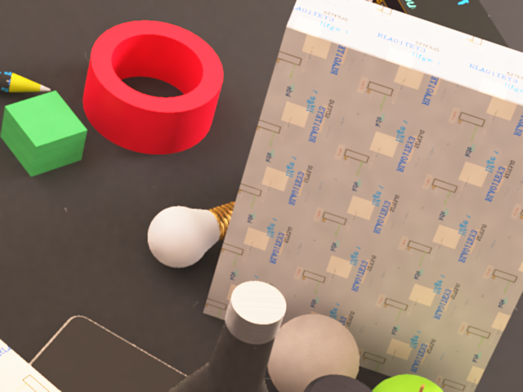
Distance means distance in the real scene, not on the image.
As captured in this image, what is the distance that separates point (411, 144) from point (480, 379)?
0.256 meters

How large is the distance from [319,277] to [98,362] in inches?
6.70

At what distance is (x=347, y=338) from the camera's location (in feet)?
4.161

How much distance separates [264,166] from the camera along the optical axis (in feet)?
4.003

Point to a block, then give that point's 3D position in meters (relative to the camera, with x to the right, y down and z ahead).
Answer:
(43, 133), at (-0.170, -0.049, 1.384)

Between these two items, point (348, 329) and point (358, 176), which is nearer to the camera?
point (358, 176)

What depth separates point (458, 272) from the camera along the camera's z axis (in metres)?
1.242

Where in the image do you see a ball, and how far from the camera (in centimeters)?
(311, 352), 125.1 centimeters

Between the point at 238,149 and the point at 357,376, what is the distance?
0.241 metres

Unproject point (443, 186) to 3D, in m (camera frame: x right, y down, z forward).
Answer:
(0.122, -0.006, 1.192)

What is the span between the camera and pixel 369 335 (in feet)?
4.288

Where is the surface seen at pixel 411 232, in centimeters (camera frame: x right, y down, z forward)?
(10.4, 2.5, 122.7)

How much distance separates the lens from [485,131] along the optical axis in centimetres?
115.1

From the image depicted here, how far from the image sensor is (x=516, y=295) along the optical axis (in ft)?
4.076

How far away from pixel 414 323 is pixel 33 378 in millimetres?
280

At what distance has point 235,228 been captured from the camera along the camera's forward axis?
49.89 inches

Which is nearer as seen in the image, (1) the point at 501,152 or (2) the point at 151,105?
(1) the point at 501,152

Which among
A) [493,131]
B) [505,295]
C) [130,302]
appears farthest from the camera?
[130,302]

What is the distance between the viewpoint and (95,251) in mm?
1357
